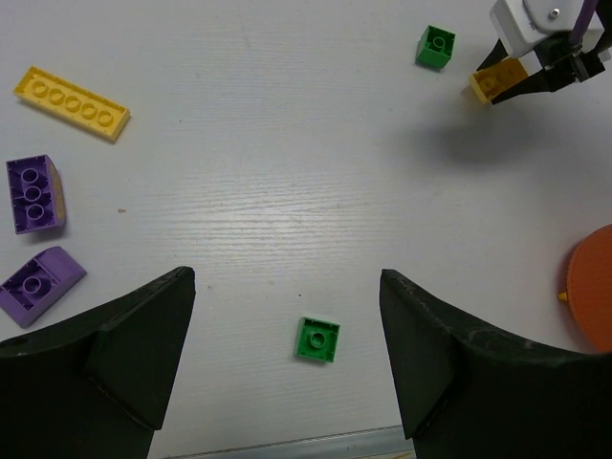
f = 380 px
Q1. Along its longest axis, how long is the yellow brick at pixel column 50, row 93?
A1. About 9.8 cm

